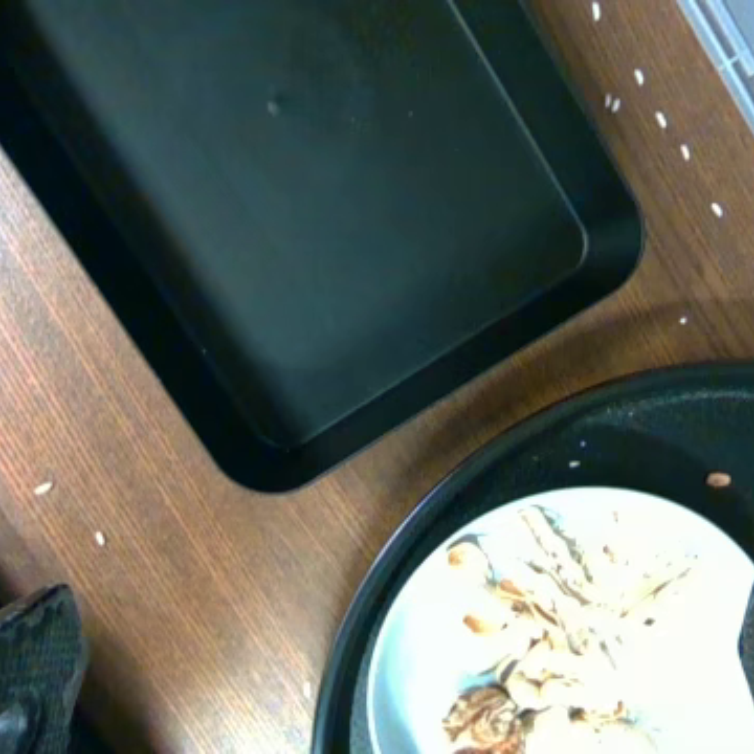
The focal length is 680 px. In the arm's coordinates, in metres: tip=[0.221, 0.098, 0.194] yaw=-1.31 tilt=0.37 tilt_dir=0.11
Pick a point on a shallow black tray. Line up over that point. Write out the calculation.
Shallow black tray: pixel (290, 189)
Spot straight below the gripper: (389, 419)
Gap right in the image ≈ -0.043 m
Gap up in the image ≈ 0.095 m
Image right, in the arm's axes = (cos(yaw), sin(yaw)) = (cos(-1.31), sin(-1.31)) = (0.258, -0.966)
Image up, in the arm's axes = (-sin(yaw), cos(yaw)) = (0.966, 0.258)
Move = gap right × image right + gap up × image up = -0.043 × (0.258, -0.966) + 0.095 × (0.966, 0.258) = (0.081, 0.066) m
Goal = tip + move = (0.221, 0.098) + (0.081, 0.066) = (0.302, 0.164) m
Distance to move = √(0.081² + 0.066²) = 0.104 m
Lined up before moving (within 0.02 m)? 0.104 ≥ 0.02, so no
